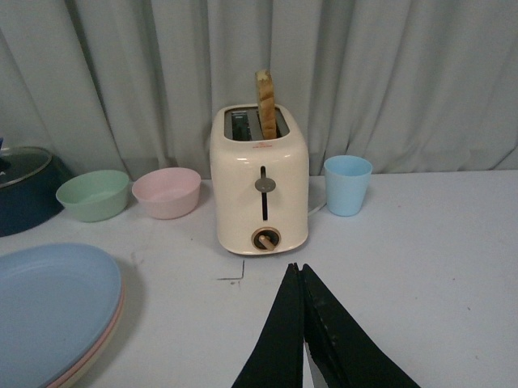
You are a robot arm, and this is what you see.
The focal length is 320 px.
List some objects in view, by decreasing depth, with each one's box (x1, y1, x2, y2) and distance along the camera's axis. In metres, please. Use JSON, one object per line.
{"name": "green bowl", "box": [56, 170, 130, 222], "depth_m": 0.614}
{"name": "pink bowl", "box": [132, 167, 201, 219], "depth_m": 0.613}
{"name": "glass pot lid", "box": [0, 146, 52, 188], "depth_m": 0.546}
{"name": "dark blue pot", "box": [0, 147, 71, 237], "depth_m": 0.520}
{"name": "light blue cup", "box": [324, 155, 372, 216], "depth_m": 0.499}
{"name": "blue plate", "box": [0, 243, 122, 388], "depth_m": 0.402}
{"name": "cream toaster", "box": [210, 104, 308, 255], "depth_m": 0.375}

